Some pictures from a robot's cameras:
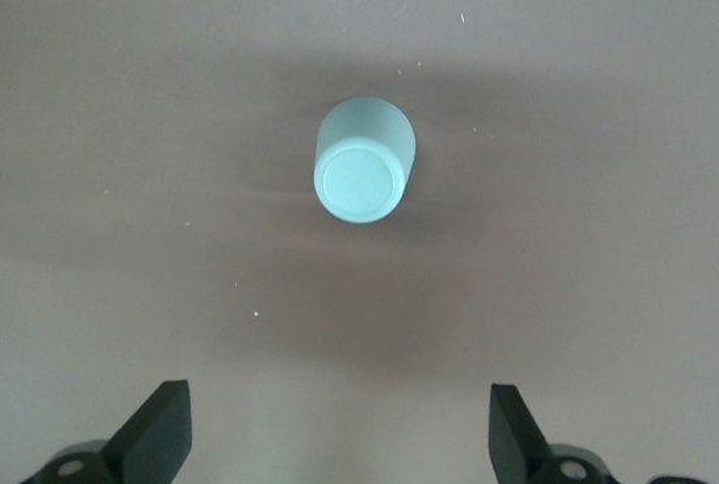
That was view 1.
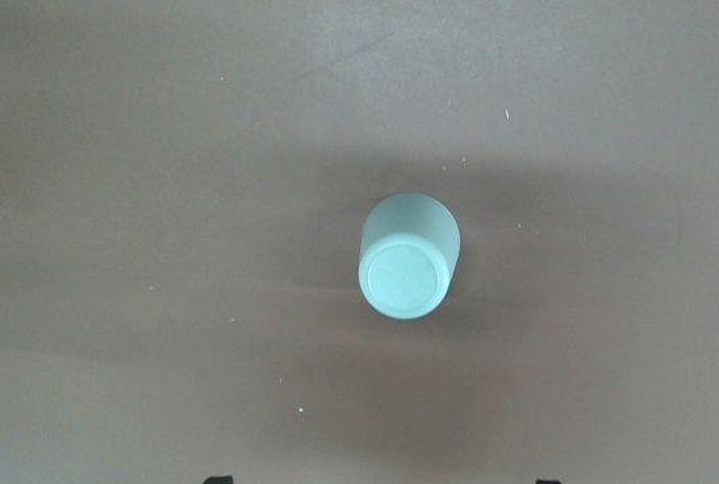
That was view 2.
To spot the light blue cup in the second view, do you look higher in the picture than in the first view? no
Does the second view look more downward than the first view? no
